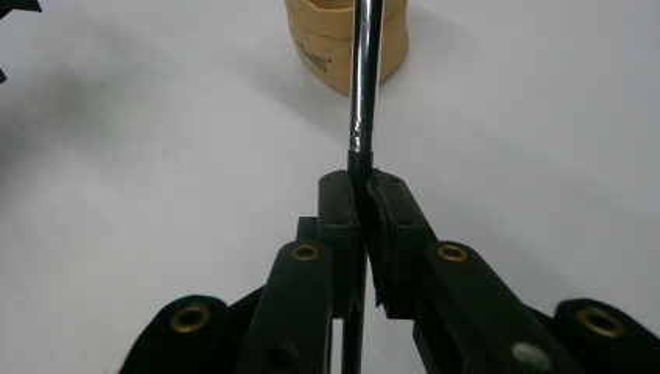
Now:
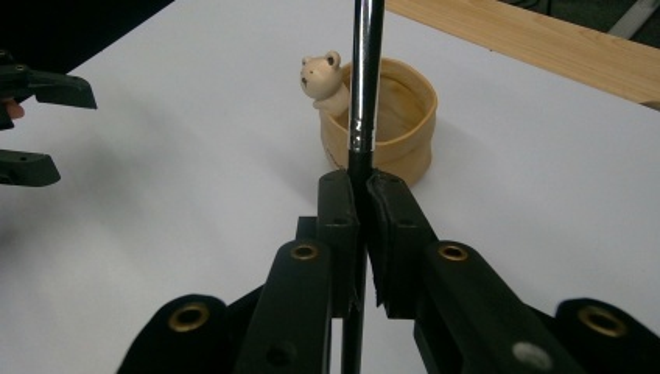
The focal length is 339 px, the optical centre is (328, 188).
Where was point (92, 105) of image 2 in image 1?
[36, 8]
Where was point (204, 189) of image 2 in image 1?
[176, 103]
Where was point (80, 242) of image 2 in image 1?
[54, 167]
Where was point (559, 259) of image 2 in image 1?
[543, 135]
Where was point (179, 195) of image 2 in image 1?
[151, 112]
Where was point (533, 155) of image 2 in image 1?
[518, 35]
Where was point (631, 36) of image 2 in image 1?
out of view
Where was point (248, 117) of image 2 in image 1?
[217, 28]
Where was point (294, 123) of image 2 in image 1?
[266, 29]
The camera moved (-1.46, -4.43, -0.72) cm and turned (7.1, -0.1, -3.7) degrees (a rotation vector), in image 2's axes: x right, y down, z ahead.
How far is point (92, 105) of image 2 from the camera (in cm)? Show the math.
Match in image 1: (36, 8)
Lens distortion: small
With the camera's turn undone = (36, 8) rotated by (-7.1, 0.1, 3.7) degrees = (64, 42)
Parallax in y = 42 − 105 = -63 px
Pixels from centre = 42 − 188 = -146 px
Depth = (focal length × move down − pixels from centre × move ahead) / parallax = (339 × (-4.43) − (-146) × (-0.72)) / (-63) = (-1501.77 − 105.12) / (-63) = -1606.89 / (-63) = 25.5 cm
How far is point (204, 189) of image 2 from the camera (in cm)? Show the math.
Match in image 1: (176, 103)
Lens distortion: small
With the camera's turn undone = (176, 103) rotated by (-7.1, 0.1, 3.7) degrees = (185, 137)
Parallax in y = 137 − 189 = -52 px
Pixels from centre = 137 − 188 = -51 px
Depth = (focal length × move down − pixels from centre × move ahead) / parallax = (339 × (-4.43) − (-51) × (-0.72)) / (-52) = (-1501.77 − 36.72) / (-52) = -1538.49 / (-52) = 29.6 cm
